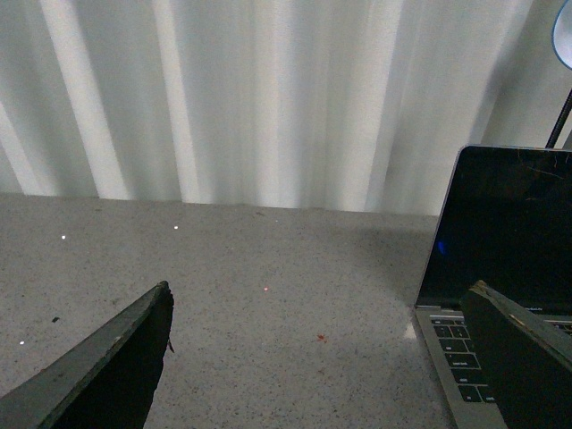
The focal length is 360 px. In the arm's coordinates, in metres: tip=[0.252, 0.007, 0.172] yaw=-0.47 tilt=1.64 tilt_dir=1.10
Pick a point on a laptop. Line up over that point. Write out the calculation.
Laptop: pixel (503, 234)
Spot straight below the gripper: below the picture
Offset right in the picture ≈ 0.230 m
Offset up in the picture ≈ 0.251 m
Picture right, in the arm's axes = (cos(yaw), sin(yaw)) = (cos(-0.47), sin(-0.47)) = (0.892, -0.453)
Picture up, in the arm's axes = (-sin(yaw), cos(yaw)) = (0.453, 0.892)
Move = offset right × picture right + offset up × picture up = 0.230 × (0.892, -0.453) + 0.251 × (0.453, 0.892) = (0.319, 0.120) m
Goal = tip + move = (0.252, 0.007) + (0.319, 0.120) = (0.571, 0.127) m
Distance to move = √(0.319² + 0.120²) = 0.341 m
Lined up to begin with (within 0.02 m)? 0.341 ≥ 0.02, so no
